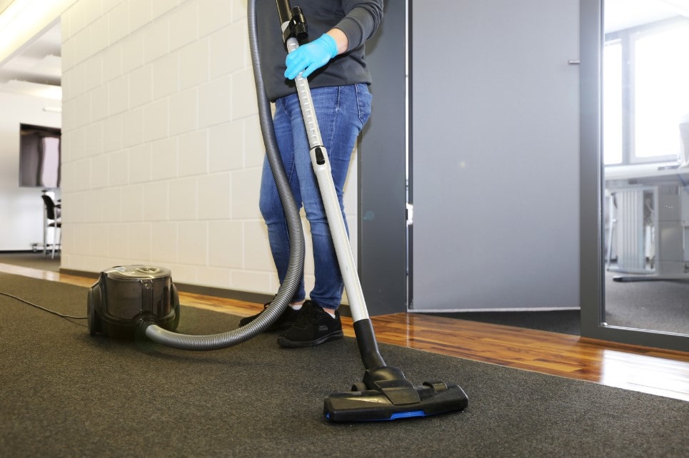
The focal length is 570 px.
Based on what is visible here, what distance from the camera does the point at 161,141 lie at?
3.02 metres

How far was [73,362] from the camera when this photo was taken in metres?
1.23

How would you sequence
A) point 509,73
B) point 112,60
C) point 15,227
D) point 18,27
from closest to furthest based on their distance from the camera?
point 509,73 → point 112,60 → point 18,27 → point 15,227

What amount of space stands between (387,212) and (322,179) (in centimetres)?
106

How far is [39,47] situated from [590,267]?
6154 mm

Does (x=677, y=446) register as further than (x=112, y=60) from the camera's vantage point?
No

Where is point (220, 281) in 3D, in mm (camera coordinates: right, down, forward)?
(-575, 244, 2646)

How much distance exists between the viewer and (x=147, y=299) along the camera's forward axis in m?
1.40

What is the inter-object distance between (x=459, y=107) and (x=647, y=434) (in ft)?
5.31

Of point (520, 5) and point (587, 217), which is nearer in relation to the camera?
point (587, 217)

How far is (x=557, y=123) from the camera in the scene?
2.28 meters

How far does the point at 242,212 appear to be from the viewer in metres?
2.50

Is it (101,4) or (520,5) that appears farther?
(101,4)

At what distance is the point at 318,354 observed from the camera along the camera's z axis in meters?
1.34

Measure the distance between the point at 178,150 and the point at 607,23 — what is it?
2.04 metres

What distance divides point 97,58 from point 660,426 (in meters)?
3.72

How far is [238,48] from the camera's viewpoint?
2484 mm

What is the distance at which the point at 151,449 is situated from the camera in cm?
75

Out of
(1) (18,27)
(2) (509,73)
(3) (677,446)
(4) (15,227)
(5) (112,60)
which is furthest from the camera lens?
(4) (15,227)

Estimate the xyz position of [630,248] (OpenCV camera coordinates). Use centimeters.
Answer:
(83, 6, 164)

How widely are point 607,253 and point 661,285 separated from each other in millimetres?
160

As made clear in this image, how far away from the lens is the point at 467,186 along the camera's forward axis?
225 cm

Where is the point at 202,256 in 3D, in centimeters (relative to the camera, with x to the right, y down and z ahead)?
(-69, 13, 276)
